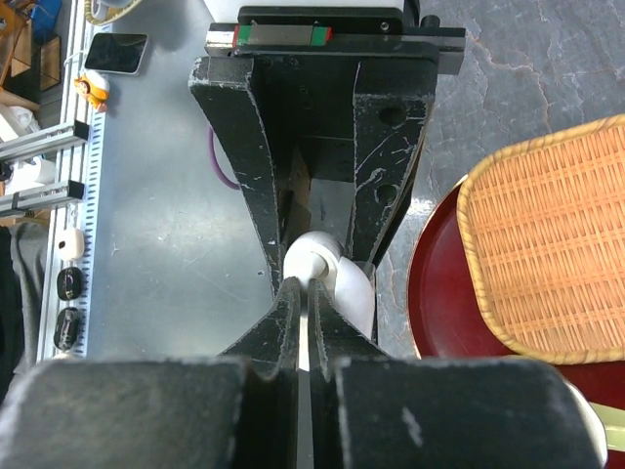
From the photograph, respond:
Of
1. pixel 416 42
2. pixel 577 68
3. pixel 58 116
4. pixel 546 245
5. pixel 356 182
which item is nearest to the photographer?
pixel 416 42

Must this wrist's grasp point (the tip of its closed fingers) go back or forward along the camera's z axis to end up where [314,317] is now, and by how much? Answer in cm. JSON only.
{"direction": "back", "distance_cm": 4.4}

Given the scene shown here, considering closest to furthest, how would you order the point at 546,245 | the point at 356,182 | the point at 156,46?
the point at 356,182
the point at 546,245
the point at 156,46

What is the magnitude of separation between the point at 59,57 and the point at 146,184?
2.127 meters

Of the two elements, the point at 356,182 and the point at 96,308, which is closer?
the point at 356,182

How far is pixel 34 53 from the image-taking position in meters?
2.112

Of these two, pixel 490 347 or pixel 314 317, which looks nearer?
pixel 314 317

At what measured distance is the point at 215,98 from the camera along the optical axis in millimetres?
116

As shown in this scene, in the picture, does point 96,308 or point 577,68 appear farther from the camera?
point 96,308

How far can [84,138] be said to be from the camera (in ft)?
2.165

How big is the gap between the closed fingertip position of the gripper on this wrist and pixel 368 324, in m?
0.029

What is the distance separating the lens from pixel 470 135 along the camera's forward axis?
0.406 m

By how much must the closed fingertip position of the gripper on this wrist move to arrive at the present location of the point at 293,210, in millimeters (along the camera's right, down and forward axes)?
(-6, -31, 16)

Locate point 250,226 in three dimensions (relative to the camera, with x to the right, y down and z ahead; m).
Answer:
(-0.079, -0.012, 0.501)

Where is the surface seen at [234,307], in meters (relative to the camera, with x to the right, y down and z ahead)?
(-0.098, 0.093, 0.494)

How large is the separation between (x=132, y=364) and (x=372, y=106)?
92 mm

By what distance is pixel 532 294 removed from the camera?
1.136 feet

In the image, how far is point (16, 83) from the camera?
2062mm

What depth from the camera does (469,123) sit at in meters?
0.408

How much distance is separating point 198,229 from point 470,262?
0.357 metres

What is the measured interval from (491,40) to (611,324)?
12.06 inches

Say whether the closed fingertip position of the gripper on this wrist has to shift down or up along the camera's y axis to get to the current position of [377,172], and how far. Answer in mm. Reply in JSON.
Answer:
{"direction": "up", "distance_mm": 42}

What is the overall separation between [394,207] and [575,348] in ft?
0.953

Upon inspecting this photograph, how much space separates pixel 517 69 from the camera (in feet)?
1.298

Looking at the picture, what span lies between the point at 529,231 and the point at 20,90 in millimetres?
2617

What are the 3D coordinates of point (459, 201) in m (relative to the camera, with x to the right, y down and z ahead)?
(0.143, -0.032, 0.367)

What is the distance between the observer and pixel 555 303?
0.340m
